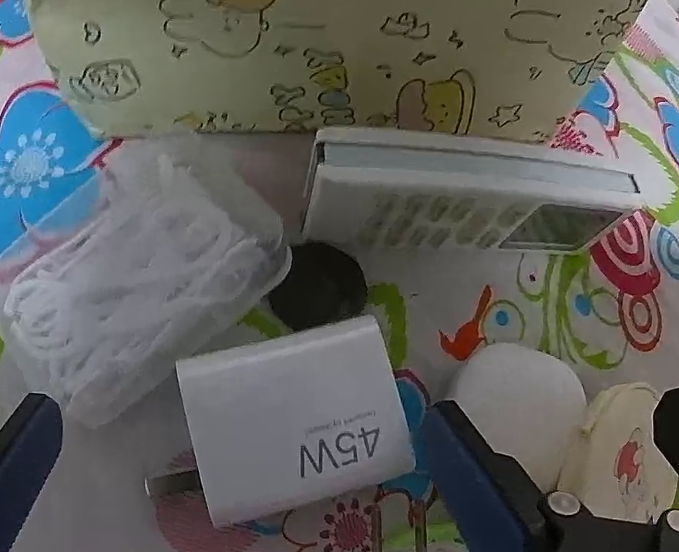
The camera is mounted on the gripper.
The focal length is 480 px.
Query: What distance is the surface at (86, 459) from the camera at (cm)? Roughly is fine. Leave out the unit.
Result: 12
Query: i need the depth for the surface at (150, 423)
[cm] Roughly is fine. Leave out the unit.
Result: 13
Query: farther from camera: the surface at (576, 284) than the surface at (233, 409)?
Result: Yep
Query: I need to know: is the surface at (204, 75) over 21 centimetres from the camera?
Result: Nope
